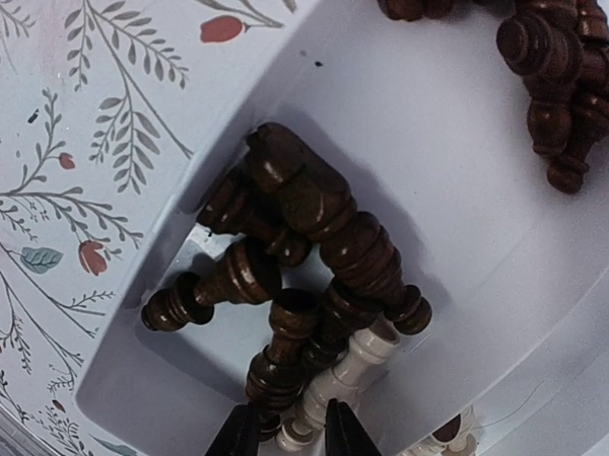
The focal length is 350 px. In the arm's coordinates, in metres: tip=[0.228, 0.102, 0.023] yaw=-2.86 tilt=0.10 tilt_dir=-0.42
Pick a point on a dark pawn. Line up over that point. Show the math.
Dark pawn: at (247, 278)
Going straight down, the gripper lands at: (291, 408)
Offset right in the picture ≈ -0.010 m
Offset up in the picture ≈ 0.045 m
Picture right, in the arm's axes = (cos(yaw), sin(yaw)) = (cos(-2.86), sin(-2.86)) = (-0.961, -0.278)
Picture up, in the arm's axes = (-sin(yaw), cos(yaw)) = (0.278, -0.961)
Move = offset right × picture right + offset up × picture up = -0.010 × (-0.961, -0.278) + 0.045 × (0.278, -0.961) = (0.022, -0.040) m
New position = tip + move = (0.228, 0.102) + (0.022, -0.040) = (0.250, 0.062) m
Distance to move = √(0.022² + (-0.040)²) = 0.046 m
Already lined up (within 0.02 m)? 0.046 ≥ 0.02, so no
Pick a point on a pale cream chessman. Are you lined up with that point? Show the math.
Pale cream chessman: at (373, 345)
Going straight down, the gripper lands at: (291, 408)
Offset right in the picture ≈ 0.022 m
Offset up in the picture ≈ 0.025 m
Picture right, in the arm's axes = (cos(yaw), sin(yaw)) = (cos(-2.86), sin(-2.86)) = (-0.961, -0.278)
Picture up, in the arm's axes = (-sin(yaw), cos(yaw)) = (0.278, -0.961)
Move = offset right × picture right + offset up × picture up = 0.022 × (-0.961, -0.278) + 0.025 × (0.278, -0.961) = (-0.014, -0.030) m
New position = tip + move = (0.228, 0.102) + (-0.014, -0.030) = (0.214, 0.072) m
Distance to move = √((-0.014)² + (-0.030)²) = 0.033 m
Lined up (within 0.02 m)? 0.033 ≥ 0.02, so no
